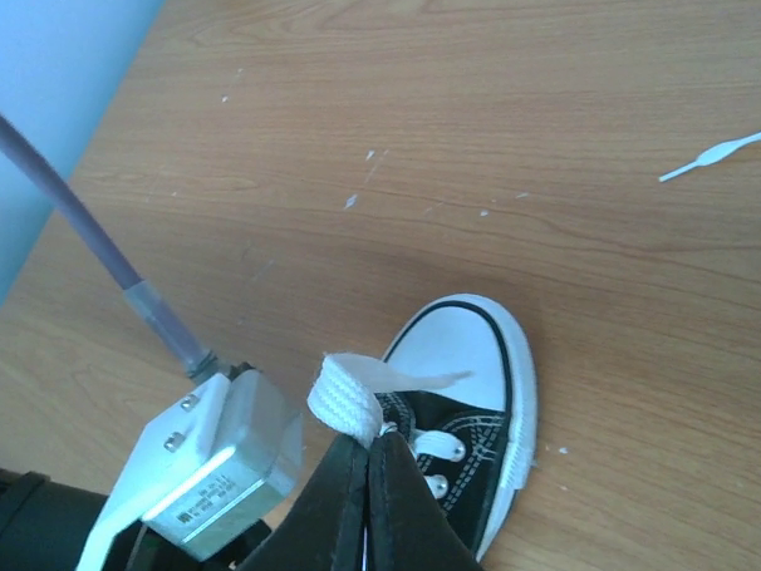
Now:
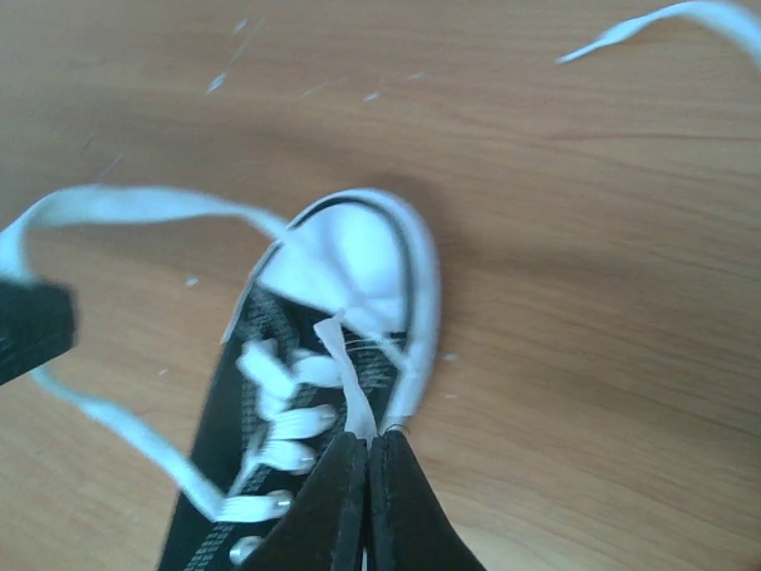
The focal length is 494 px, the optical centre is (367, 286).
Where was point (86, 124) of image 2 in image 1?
[245, 235]
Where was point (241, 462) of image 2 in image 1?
hidden
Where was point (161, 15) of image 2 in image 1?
[307, 148]
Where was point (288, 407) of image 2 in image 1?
hidden
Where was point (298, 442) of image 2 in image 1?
hidden
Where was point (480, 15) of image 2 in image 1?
[580, 141]
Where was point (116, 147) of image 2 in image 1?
[268, 254]
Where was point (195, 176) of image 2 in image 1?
[331, 279]
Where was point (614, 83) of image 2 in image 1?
[713, 199]
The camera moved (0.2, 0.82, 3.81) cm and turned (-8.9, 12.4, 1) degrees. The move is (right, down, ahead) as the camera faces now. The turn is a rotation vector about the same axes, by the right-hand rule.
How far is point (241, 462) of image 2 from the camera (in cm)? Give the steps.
Match in image 1: hidden, so can't triangulate
Depth ≈ 18.5 cm
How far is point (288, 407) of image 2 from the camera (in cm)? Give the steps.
Match in image 1: hidden, so can't triangulate
Depth ≈ 17.7 cm
